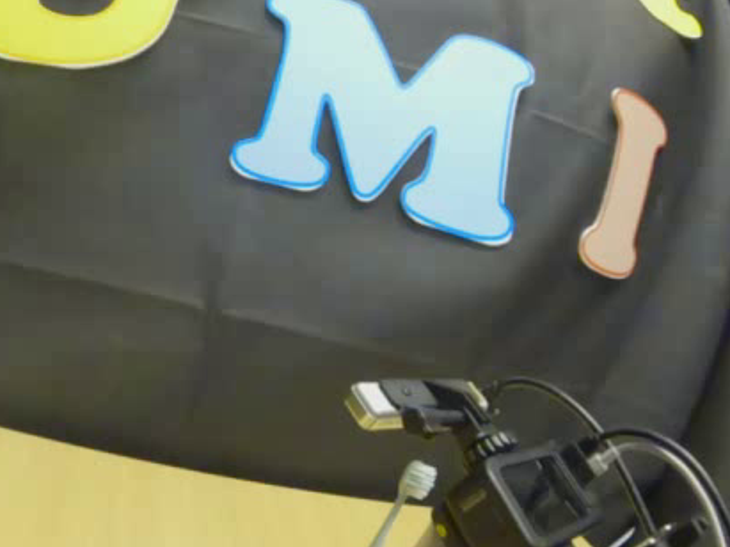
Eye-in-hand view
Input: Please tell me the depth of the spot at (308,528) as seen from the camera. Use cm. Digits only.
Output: 63.8
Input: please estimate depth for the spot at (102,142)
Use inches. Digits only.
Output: 26.4
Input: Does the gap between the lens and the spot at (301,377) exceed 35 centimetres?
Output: Yes
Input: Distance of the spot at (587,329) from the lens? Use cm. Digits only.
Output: 96.5
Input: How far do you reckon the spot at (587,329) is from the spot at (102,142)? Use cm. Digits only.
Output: 84.6
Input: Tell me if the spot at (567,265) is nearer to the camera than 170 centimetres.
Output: Yes
